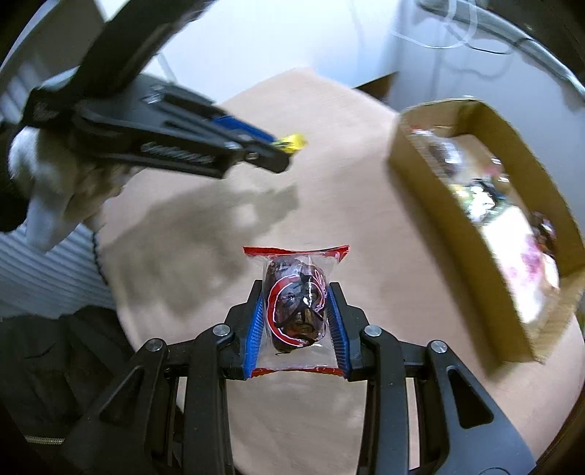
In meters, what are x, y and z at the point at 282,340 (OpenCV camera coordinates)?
(-0.005, 0.047, 0.087)

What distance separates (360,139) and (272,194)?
0.397 feet

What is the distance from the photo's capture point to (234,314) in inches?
3.44

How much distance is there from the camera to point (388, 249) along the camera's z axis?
181 mm

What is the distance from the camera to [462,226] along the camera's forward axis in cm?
12.8

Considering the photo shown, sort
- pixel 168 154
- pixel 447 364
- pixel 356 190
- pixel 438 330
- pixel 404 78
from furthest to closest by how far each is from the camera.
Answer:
pixel 404 78
pixel 356 190
pixel 438 330
pixel 168 154
pixel 447 364

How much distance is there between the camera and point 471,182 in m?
0.172

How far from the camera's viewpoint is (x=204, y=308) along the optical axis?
17.9cm

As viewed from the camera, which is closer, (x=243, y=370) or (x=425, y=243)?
(x=243, y=370)

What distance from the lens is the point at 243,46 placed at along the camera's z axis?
27.7cm

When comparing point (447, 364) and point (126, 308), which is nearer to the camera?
point (447, 364)

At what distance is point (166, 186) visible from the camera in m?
0.249

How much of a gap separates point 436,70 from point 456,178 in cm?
51.1

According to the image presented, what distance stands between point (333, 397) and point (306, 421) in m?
0.030

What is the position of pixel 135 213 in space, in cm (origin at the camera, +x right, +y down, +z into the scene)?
(-20.6, -2.3, 24.0)

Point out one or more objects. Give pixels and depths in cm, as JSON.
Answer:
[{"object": "yellow packet", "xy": [292, 140], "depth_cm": 17.2}]

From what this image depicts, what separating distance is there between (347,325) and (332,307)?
0.014 metres

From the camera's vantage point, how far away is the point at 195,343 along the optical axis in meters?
0.066
